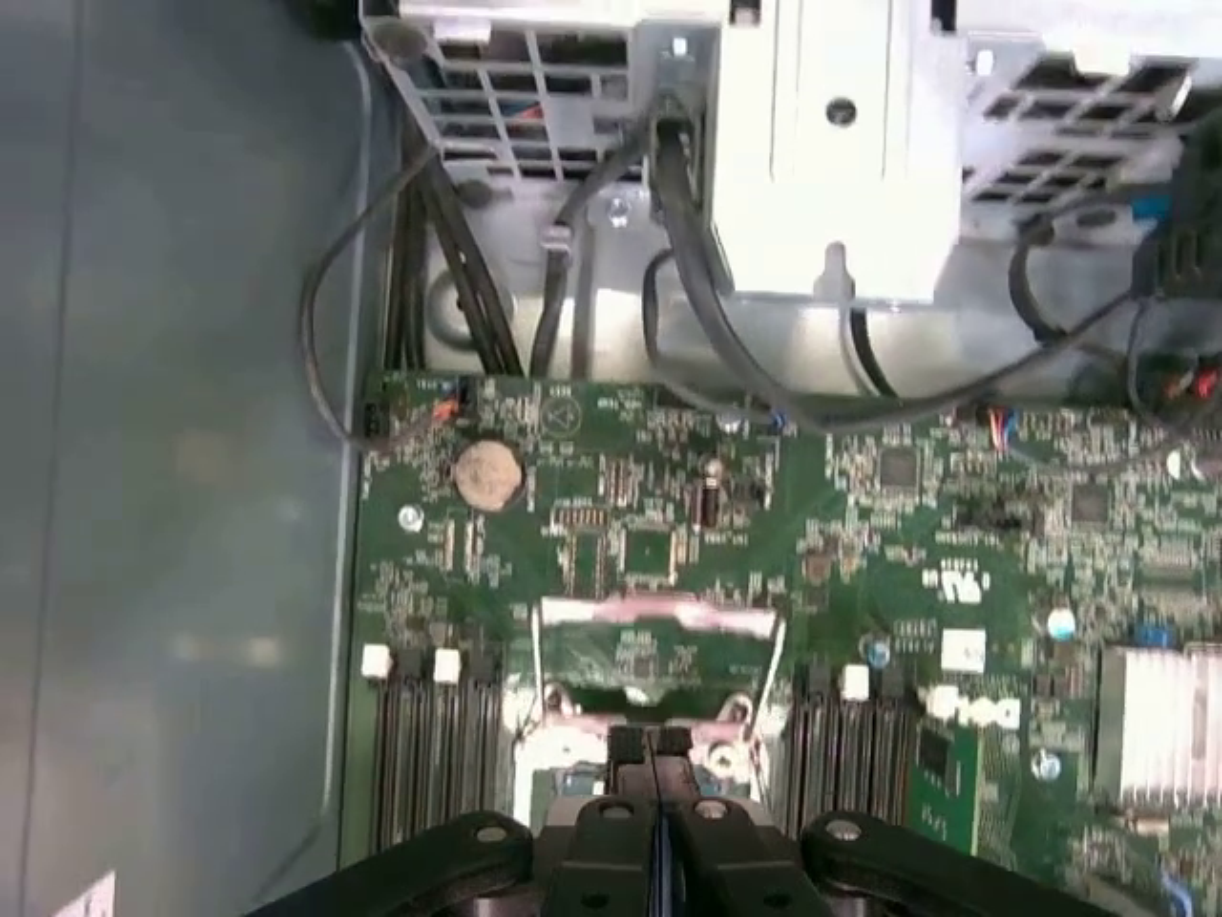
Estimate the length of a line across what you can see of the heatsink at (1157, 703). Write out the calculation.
Actual span ≈ 4.4 cm
Edges: (1157, 650), (1157, 801)
Span in pixels = 801 - 650 = 151 px
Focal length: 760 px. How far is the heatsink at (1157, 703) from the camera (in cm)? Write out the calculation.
Depth = focal length × actual span / span in pixels = 760 × 4.4 / 151 = 22.1 cm
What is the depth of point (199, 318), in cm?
14.3
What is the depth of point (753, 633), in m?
0.227
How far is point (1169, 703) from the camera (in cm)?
21.6
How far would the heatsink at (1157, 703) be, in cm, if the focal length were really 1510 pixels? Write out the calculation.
Depth = focal length × actual span / span in pixels = 1510 × 4.4 / 151 = 44.0 cm
